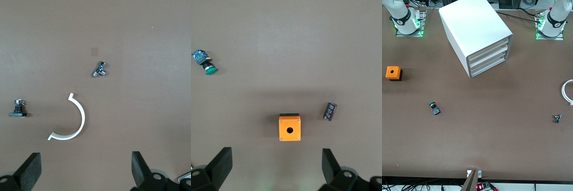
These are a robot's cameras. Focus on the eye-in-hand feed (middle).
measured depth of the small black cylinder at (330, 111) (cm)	53.8
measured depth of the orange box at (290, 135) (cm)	51.9
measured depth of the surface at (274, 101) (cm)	55.7
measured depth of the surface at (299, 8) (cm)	49.1
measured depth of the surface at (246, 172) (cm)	62.1
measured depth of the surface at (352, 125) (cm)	57.9
